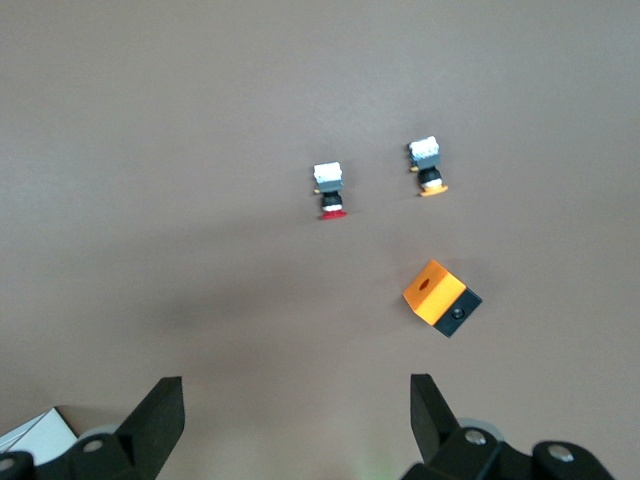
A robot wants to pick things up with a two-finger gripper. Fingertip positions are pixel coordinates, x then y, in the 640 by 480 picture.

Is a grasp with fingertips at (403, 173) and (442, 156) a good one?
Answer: Yes

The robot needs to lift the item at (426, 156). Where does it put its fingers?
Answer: [[400, 173], [445, 157]]

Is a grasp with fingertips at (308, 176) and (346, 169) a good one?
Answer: Yes

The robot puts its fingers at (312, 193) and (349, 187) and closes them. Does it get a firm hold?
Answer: Yes

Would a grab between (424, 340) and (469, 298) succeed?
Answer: No

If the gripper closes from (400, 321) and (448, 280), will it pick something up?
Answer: No

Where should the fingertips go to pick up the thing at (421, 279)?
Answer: [[423, 322], [463, 275]]

